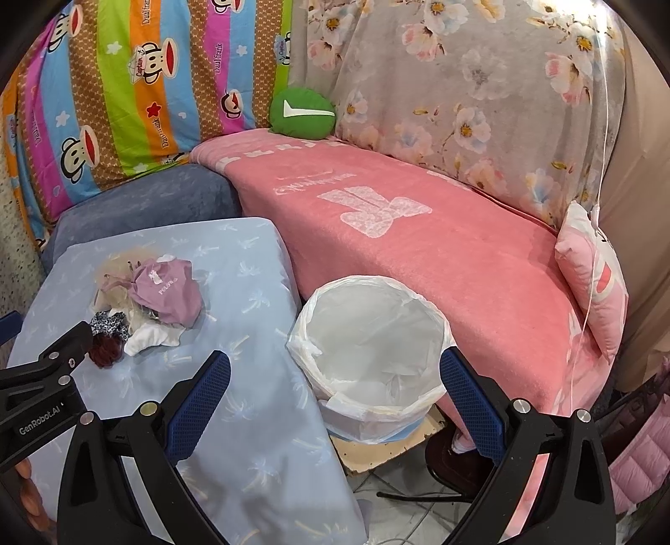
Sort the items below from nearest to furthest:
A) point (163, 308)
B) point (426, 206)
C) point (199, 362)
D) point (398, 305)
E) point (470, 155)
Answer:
point (163, 308) → point (199, 362) → point (398, 305) → point (426, 206) → point (470, 155)

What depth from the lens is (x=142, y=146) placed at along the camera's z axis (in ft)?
2.376

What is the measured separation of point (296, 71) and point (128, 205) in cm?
105.6

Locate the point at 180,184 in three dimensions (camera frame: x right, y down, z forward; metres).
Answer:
(-0.568, -0.354, 0.773)

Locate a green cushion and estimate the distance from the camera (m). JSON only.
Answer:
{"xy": [302, 113], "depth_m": 1.099}

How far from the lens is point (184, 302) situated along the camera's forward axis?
309mm

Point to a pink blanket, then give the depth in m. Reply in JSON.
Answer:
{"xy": [419, 235], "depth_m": 0.547}

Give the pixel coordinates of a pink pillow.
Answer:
(598,286)

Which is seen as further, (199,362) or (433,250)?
(433,250)

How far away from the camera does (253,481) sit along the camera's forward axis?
205mm

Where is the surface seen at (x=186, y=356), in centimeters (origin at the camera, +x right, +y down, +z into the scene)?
(-20.7, 10.3, 30.6)

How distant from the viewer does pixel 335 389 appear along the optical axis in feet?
0.961

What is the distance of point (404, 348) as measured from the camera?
1.599ft

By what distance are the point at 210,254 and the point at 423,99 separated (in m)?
0.944

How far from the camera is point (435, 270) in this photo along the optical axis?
458 mm

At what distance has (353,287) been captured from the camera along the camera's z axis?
17.74 inches

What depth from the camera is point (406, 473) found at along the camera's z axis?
2.556 ft

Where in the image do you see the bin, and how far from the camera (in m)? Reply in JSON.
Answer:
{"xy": [373, 356], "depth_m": 0.537}

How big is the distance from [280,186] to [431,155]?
2.172ft

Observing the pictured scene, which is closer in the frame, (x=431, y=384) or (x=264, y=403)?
(x=264, y=403)

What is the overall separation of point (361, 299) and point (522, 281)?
36.5 centimetres
